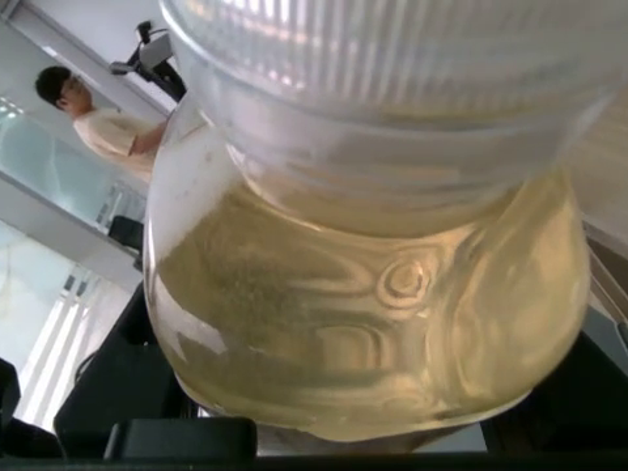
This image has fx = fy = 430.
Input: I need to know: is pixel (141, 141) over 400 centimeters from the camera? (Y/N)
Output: N
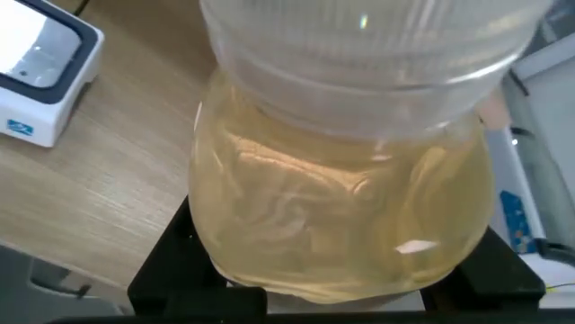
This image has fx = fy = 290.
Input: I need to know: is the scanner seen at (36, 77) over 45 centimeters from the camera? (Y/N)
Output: N
